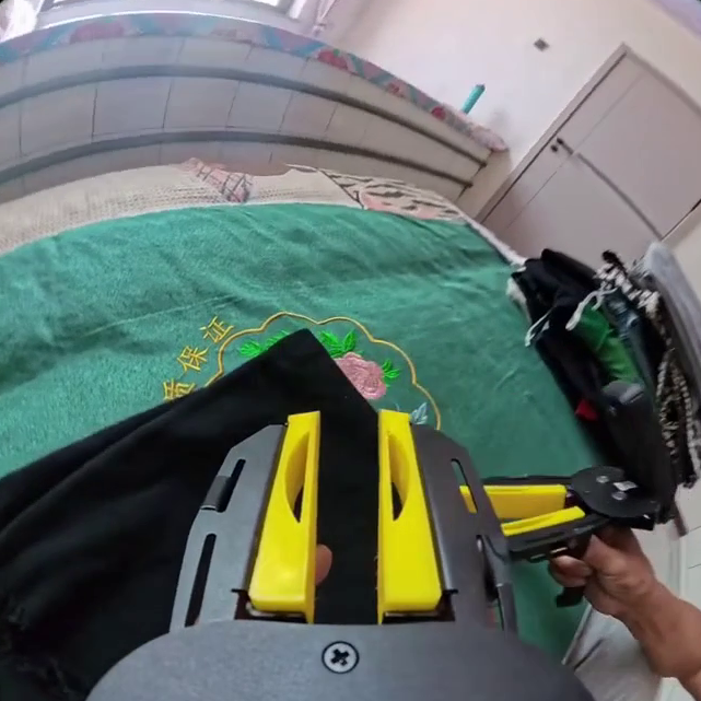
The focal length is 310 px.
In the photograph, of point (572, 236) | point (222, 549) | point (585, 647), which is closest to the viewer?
point (222, 549)

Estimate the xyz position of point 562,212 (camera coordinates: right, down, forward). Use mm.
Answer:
(1383, -997, 1721)

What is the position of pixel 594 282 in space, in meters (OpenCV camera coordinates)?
(0.478, -0.161, 0.506)

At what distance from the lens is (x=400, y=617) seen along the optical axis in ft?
0.16

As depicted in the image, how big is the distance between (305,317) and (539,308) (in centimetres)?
52.9

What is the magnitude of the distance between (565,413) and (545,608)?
1.198 ft

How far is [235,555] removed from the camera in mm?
60

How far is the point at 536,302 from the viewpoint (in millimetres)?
610

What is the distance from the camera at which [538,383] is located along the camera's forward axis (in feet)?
1.66

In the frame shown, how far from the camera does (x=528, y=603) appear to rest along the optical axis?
0.749 ft

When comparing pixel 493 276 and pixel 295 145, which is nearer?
pixel 493 276

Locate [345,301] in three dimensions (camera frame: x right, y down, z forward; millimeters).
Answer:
(-7, -63, 399)

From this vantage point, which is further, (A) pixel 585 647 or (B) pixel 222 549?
(A) pixel 585 647

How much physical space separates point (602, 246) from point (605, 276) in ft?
5.46

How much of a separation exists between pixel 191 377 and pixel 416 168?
1.96 metres

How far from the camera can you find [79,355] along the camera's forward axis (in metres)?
0.22

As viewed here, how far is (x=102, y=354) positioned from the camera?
0.23 meters

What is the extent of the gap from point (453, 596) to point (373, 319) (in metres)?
0.36

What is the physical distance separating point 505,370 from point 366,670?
1.672 ft

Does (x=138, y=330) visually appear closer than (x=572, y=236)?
Yes

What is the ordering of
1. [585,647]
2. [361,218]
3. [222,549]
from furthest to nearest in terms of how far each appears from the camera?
[361,218] → [585,647] → [222,549]

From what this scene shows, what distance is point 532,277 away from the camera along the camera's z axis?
2.034ft

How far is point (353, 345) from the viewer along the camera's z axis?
354 mm
